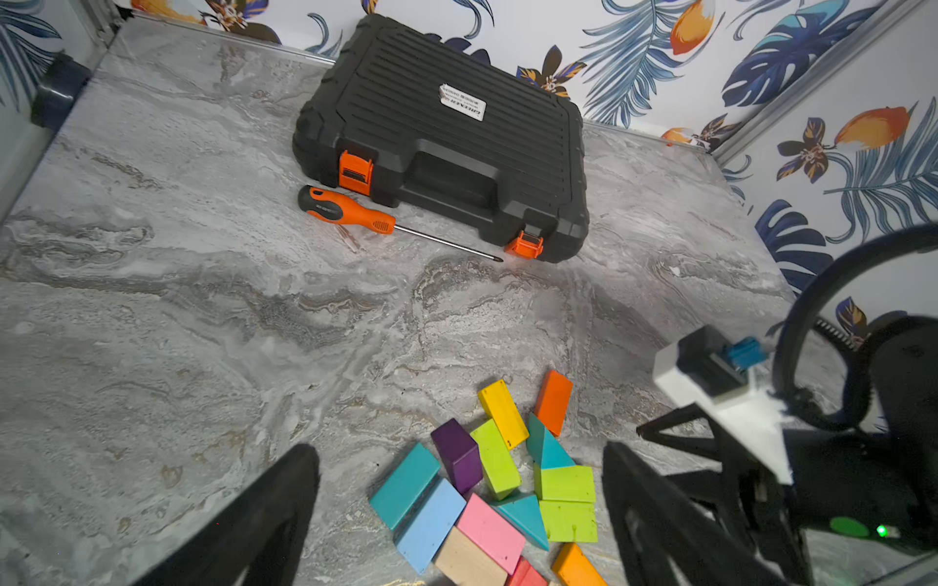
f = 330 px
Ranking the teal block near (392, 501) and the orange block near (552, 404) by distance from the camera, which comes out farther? the orange block
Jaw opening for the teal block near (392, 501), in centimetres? 3.0cm
